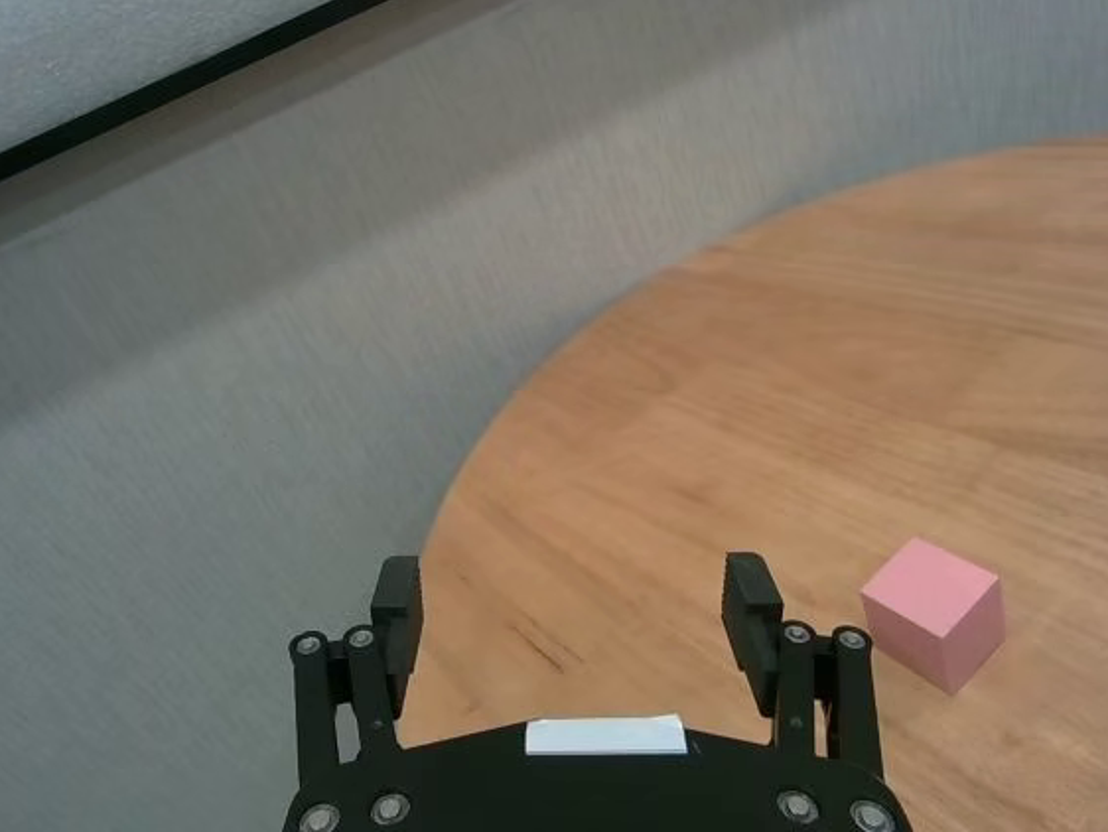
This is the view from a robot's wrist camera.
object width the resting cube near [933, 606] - 43 mm.
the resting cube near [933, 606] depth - 243 mm.
